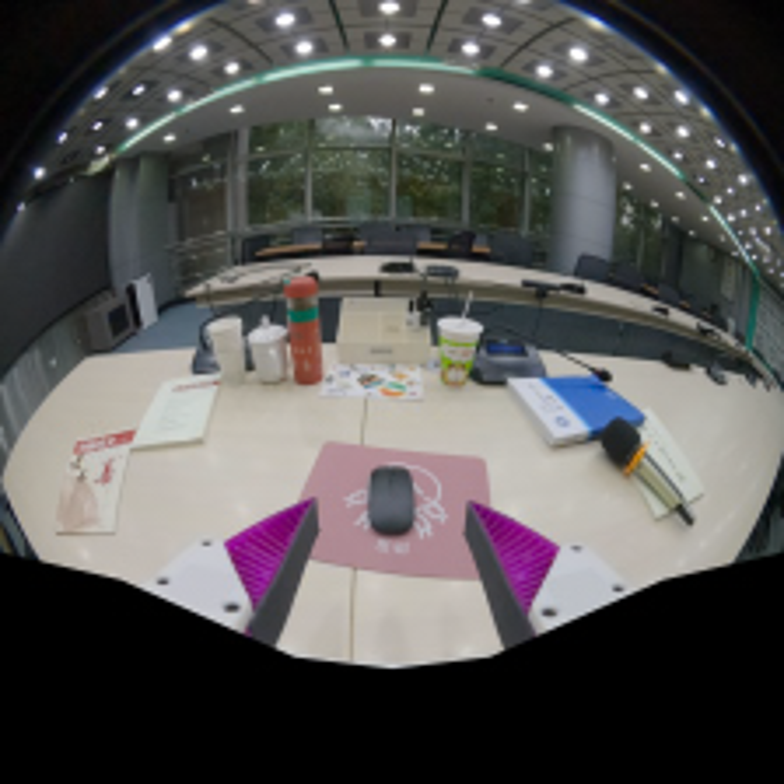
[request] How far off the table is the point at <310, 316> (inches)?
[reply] 6 inches.
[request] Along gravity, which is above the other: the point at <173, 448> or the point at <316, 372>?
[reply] The point at <316, 372>.
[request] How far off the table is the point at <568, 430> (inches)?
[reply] 1 inch.
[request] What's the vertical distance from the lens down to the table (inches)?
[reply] 13 inches.
